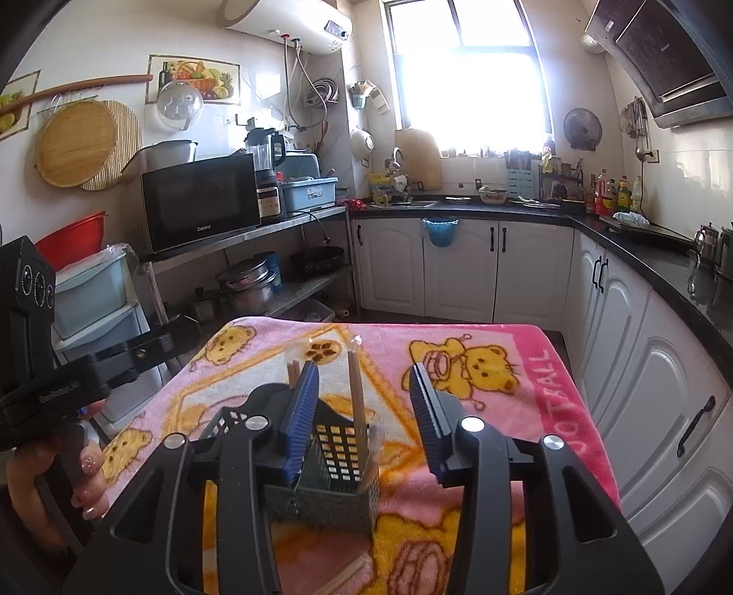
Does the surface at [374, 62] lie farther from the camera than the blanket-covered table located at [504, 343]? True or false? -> True
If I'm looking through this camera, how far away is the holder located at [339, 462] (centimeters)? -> 26.9 centimeters from the camera.
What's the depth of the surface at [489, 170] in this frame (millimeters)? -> It's about 1608 millimeters away.
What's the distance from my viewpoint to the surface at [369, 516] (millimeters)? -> Around 196 millimeters.
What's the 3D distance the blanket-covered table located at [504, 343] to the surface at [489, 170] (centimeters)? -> ~155.7 centimeters
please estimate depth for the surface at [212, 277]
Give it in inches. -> Estimated at 48.1 inches.
